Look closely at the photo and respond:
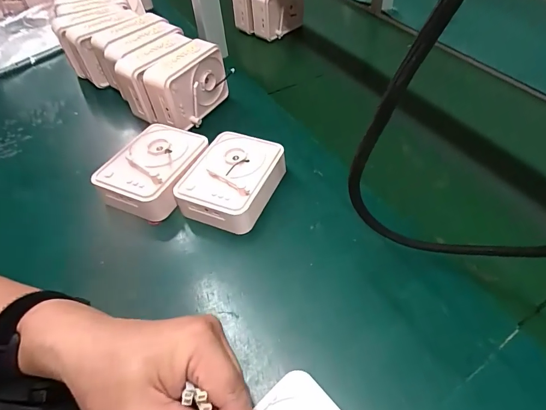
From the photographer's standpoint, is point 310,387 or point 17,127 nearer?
point 310,387

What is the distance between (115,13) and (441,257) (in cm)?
67.9

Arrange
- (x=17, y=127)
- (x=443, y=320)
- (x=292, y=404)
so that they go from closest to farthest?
(x=292, y=404)
(x=443, y=320)
(x=17, y=127)

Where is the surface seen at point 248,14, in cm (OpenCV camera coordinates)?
(-5.0, -40.8, 74.1)

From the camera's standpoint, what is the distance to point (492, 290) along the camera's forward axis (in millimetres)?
360

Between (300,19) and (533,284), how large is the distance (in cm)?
68.2

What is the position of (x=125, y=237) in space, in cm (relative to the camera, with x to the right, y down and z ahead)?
(-18.2, 3.9, 46.2)

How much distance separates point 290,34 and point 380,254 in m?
0.603

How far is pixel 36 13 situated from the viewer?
0.729 metres

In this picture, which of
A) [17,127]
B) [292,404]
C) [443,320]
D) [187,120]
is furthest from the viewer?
[17,127]

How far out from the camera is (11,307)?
269 mm

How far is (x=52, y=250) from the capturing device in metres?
0.477

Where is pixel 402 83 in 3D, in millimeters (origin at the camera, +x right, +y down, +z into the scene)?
(69, -65, 178)

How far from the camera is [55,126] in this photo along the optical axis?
1.930 ft

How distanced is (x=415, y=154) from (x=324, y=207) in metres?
0.182

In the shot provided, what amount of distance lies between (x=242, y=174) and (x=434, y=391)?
29.3 centimetres

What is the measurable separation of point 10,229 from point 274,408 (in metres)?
0.438

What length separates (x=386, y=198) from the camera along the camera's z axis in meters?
0.453

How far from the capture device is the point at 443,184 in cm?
46.8

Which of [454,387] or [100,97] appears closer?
[454,387]

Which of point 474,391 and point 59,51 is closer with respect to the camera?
point 474,391

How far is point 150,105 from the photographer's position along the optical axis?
0.524 metres

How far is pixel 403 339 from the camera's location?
1.085 feet
